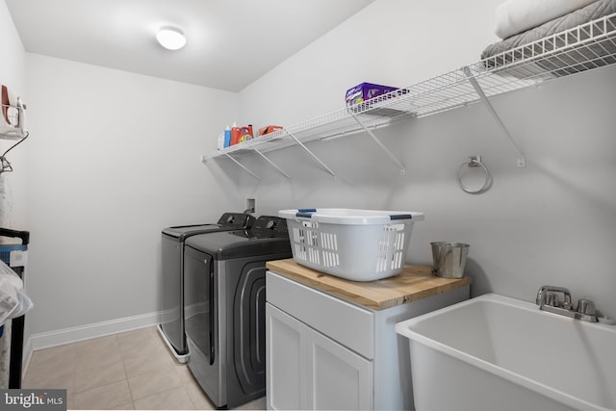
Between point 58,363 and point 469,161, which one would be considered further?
point 58,363

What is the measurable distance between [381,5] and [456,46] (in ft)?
2.08

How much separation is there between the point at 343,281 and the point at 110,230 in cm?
249

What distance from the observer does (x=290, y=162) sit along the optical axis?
271 cm

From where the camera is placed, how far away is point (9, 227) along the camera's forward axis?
1970mm

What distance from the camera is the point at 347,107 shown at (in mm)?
1580

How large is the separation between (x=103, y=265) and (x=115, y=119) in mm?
1296

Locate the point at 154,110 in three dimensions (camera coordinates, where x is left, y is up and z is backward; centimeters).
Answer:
(146, 91, -312)

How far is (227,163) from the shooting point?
3.51 metres

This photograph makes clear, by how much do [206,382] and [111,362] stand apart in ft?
3.10

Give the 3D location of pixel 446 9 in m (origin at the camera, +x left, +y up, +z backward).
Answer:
(-0.66, 0.93, -1.55)

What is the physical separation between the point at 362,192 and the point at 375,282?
82 centimetres

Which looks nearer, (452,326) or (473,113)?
(452,326)

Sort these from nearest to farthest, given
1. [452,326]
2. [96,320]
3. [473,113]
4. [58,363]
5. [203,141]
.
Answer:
[452,326]
[473,113]
[58,363]
[96,320]
[203,141]

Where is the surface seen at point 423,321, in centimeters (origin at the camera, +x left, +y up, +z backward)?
(-39, -39, -112)

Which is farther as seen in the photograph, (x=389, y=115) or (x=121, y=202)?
(x=121, y=202)

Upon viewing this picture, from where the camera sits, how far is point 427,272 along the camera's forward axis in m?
1.50

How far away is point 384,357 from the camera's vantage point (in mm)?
1105

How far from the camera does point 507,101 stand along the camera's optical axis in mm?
1337

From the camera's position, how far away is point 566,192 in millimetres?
1180

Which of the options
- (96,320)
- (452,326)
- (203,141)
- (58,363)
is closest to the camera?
(452,326)

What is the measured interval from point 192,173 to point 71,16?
60.8 inches

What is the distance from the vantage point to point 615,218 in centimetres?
107
